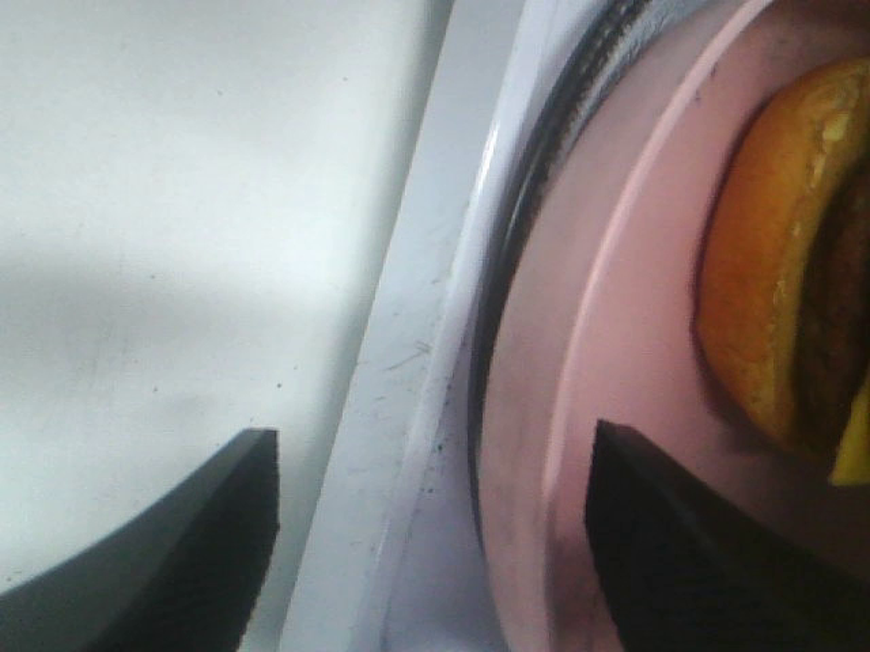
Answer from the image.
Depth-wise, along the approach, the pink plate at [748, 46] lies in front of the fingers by 7.8 cm.
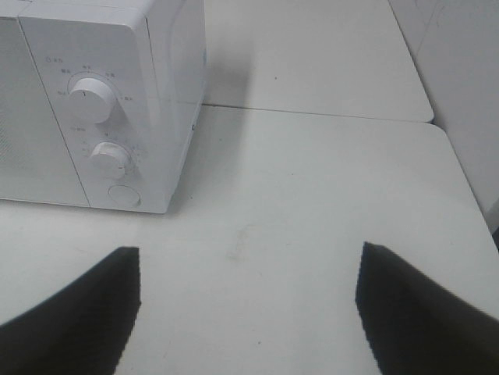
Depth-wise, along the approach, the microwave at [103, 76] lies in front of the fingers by 24.5 cm.
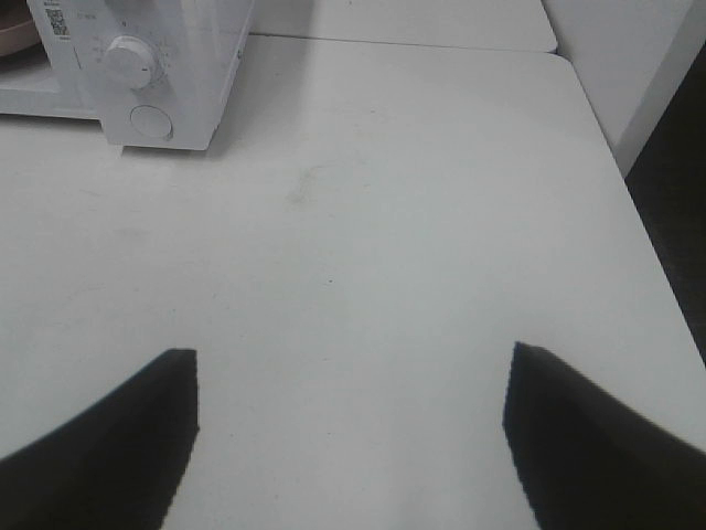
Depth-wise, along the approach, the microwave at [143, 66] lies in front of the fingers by 35.5 cm.
